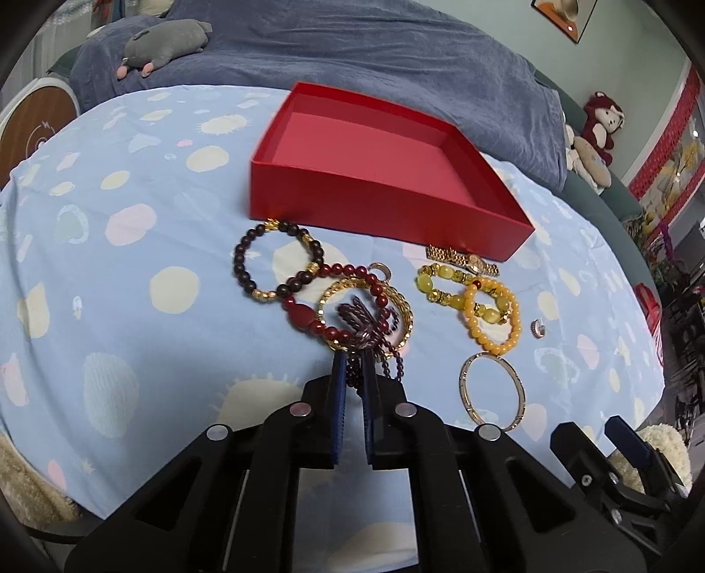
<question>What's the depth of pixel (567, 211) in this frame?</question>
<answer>45.7 cm</answer>
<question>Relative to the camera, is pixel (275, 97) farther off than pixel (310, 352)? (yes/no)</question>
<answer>yes</answer>
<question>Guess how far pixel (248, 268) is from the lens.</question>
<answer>16.2 cm</answer>
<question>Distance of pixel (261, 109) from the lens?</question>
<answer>31.0 cm</answer>
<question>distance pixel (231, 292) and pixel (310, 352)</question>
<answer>5.9 cm</answer>
